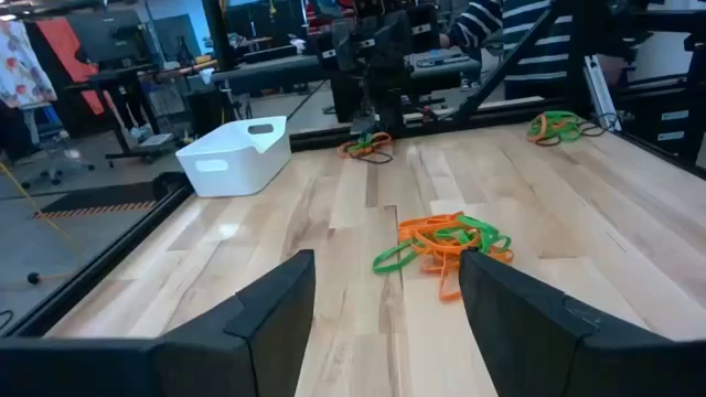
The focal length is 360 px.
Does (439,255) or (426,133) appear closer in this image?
(439,255)

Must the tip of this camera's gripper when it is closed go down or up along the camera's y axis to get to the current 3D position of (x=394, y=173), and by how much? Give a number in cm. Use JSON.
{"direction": "up", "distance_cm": 6.5}

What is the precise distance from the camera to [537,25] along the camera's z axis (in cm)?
62.7

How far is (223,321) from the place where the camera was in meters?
0.063

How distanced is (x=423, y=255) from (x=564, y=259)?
0.435 feet

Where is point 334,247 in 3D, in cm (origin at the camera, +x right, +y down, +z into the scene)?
(-2.4, 5.2, 41.4)

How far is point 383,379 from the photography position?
256 mm

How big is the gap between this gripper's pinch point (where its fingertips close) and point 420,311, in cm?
21.7

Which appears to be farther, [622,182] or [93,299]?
[622,182]

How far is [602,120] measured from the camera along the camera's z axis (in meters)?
0.611

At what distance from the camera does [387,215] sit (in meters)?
0.461

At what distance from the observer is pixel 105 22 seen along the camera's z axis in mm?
3573

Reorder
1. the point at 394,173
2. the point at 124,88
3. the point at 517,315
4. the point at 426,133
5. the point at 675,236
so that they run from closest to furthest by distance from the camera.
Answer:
1. the point at 517,315
2. the point at 675,236
3. the point at 394,173
4. the point at 426,133
5. the point at 124,88

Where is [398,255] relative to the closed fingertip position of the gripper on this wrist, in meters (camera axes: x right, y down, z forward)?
(0.036, 0.038, 0.274)

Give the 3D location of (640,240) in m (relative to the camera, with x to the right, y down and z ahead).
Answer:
(0.275, 0.037, 0.341)

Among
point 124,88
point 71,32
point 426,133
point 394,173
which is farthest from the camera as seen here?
point 124,88

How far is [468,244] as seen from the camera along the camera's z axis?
1.127ft

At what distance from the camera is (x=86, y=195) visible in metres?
3.437

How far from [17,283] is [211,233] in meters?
2.570

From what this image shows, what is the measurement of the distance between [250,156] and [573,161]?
48.5cm

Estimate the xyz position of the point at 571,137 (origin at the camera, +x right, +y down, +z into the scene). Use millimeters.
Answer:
(360, -108, 590)

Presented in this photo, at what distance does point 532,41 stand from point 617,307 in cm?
52.8

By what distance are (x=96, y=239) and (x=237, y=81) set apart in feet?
7.258

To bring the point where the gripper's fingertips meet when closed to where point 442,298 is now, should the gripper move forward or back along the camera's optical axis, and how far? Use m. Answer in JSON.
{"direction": "forward", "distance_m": 0.206}

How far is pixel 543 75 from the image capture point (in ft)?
2.487

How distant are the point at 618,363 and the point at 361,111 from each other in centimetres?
83.1
